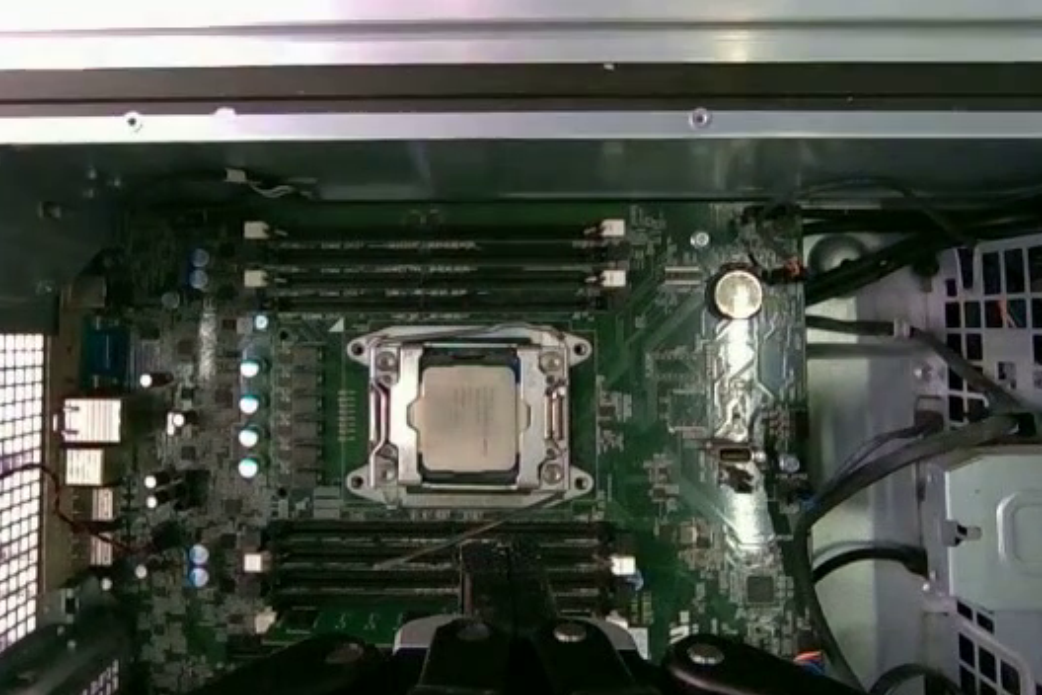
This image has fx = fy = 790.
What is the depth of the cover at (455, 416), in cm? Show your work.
True size ~ 8.2 cm
Edges: (370, 416), (567, 416)
Size in pixels = 567 - 370 = 197 px
Distance from the camera = focal length * true size / size in pixels = 790 * 8.2 / 197 = 32.9 cm
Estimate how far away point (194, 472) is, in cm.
33.0
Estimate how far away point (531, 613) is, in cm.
12.7
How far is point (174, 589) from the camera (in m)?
0.328
